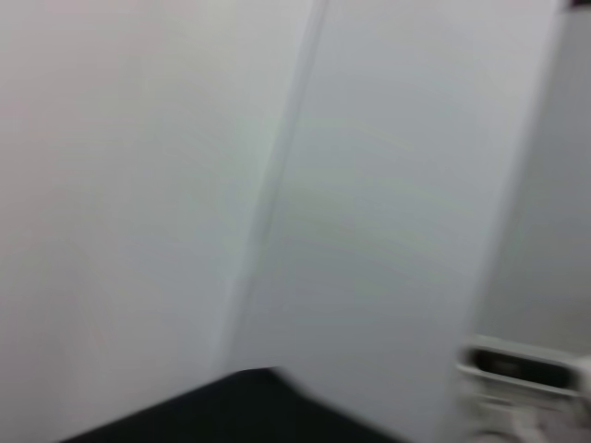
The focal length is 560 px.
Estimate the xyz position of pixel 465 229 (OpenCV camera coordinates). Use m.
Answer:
(0.288, 0.008, 0.922)

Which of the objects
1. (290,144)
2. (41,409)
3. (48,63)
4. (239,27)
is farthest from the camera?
(290,144)

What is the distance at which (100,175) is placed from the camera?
693 millimetres

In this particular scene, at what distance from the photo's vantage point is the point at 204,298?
0.986 meters

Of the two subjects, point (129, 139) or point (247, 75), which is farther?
point (247, 75)

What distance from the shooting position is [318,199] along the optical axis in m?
0.987

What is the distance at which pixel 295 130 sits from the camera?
3.285 feet

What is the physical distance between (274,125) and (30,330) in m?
0.533

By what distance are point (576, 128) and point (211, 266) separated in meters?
1.018

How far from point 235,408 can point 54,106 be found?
0.515 metres

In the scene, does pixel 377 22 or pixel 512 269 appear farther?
pixel 512 269

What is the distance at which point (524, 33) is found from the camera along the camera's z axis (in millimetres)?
918

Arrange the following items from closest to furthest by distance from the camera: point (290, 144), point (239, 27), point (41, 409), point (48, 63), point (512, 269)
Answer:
point (48, 63) < point (41, 409) < point (239, 27) < point (290, 144) < point (512, 269)

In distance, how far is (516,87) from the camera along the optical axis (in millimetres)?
917

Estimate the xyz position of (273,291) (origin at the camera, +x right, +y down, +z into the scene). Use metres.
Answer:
(-0.028, 0.120, 1.006)

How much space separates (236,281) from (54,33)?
1.833 ft

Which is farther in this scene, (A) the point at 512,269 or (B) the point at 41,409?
(A) the point at 512,269

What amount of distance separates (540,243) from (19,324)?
1.220 metres

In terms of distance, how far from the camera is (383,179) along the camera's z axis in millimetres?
959

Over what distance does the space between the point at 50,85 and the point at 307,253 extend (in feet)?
1.716

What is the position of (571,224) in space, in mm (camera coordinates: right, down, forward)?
(689, 1, 1391)

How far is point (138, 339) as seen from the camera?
851 millimetres

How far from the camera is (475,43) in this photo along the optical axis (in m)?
0.934
